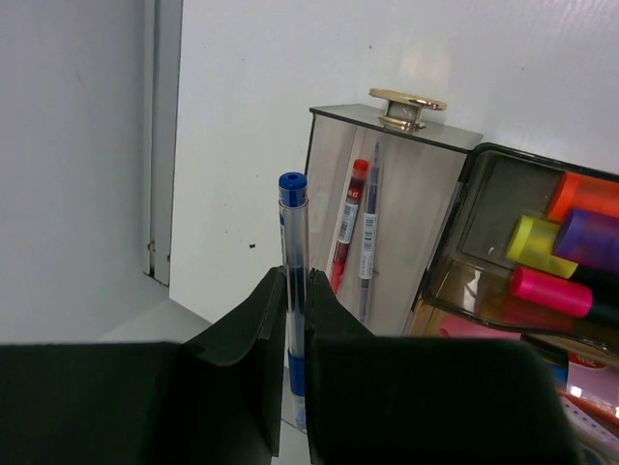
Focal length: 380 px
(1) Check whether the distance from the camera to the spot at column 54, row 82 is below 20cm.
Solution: no
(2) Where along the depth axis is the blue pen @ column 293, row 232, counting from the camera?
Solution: around 13cm
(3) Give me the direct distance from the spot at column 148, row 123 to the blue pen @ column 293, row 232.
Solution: around 30cm
